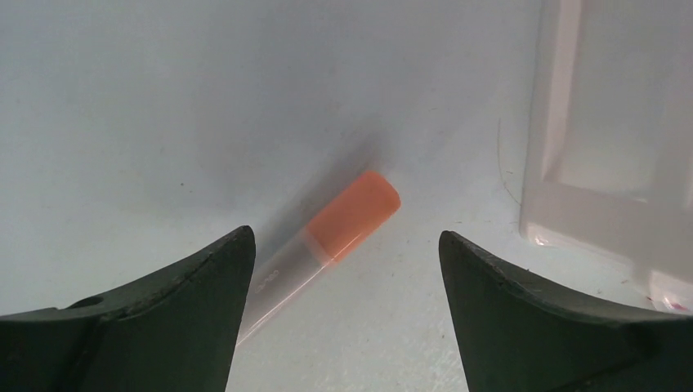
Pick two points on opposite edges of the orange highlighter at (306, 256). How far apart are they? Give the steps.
Real size ~ 2.2 cm
Opposite edges: (291, 239), (320, 273)
Size in pixels = sqrt((320 - 291)**2 + (273 - 239)**2) = 45 px
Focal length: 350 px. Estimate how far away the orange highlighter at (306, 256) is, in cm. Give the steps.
Depth = focal length * real size / size in pixels = 350 * 2.2 / 45 = 17.1 cm
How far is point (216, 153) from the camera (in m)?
0.16
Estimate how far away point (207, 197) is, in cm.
16.0
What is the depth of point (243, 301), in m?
0.14
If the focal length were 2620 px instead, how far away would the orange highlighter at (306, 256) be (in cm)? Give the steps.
Depth = focal length * real size / size in pixels = 2620 * 2.2 / 45 = 128.1 cm
